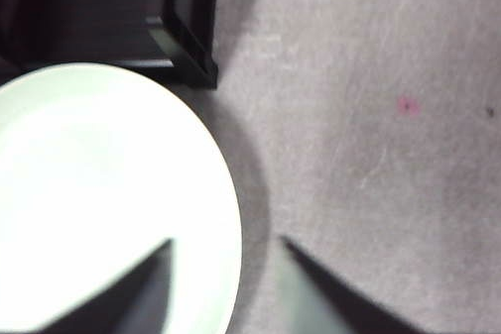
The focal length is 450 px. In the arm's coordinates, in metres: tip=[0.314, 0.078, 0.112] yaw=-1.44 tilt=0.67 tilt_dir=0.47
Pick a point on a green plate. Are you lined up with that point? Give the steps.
Green plate: at (70, 223)
Where the gripper would land if it went straight down: (275, 260)
Gap right in the picture ≈ -0.120 m
Gap up in the picture ≈ 0.021 m
Picture right, in the arm's axes = (cos(yaw), sin(yaw)) = (cos(-1.44), sin(-1.44)) = (0.130, -0.991)
Picture up, in the arm's axes = (-sin(yaw), cos(yaw)) = (0.991, 0.130)
Move = gap right · picture right + gap up · picture up = -0.120 · (0.130, -0.991) + 0.021 · (0.991, 0.130) = (0.005, 0.122) m
New position = tip + move = (0.314, 0.078) + (0.005, 0.122) = (0.319, 0.200) m
Distance to move = √(0.005² + 0.122²) = 0.122 m
Lined up (within 0.02 m)? 0.122 ≥ 0.02, so no
